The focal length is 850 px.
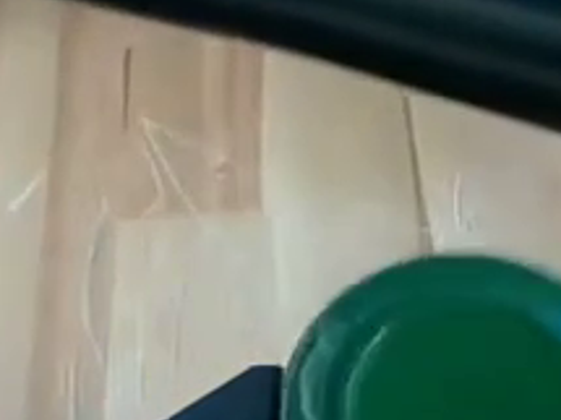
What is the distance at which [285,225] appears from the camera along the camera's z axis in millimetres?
243

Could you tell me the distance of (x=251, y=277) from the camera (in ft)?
0.768

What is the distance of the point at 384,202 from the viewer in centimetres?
24.5

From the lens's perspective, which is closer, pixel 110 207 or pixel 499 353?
pixel 499 353

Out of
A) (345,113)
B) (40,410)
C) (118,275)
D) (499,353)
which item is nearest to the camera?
(499,353)

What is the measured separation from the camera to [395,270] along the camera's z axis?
0.347 ft

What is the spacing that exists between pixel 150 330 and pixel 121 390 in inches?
0.70

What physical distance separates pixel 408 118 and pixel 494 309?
167mm

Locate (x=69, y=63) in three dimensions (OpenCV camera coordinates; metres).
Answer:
(-0.067, -0.047, 0.290)

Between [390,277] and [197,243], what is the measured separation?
0.143m

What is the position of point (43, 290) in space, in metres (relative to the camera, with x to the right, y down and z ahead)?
(-0.063, 0.022, 0.239)

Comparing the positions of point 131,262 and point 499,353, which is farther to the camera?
point 131,262

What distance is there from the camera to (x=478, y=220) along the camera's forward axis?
0.780 feet

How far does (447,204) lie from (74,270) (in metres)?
0.106

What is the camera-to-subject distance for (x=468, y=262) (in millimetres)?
105

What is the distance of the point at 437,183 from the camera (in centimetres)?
24.7

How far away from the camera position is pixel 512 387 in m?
0.095

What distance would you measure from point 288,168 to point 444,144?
48 mm

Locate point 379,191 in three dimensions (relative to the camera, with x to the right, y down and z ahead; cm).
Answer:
(3.0, -0.5, 24.7)

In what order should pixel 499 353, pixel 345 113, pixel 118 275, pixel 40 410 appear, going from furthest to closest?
pixel 345 113 → pixel 118 275 → pixel 40 410 → pixel 499 353

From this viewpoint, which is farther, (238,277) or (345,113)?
(345,113)

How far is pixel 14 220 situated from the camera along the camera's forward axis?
254mm

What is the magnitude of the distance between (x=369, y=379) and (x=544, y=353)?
0.021 meters
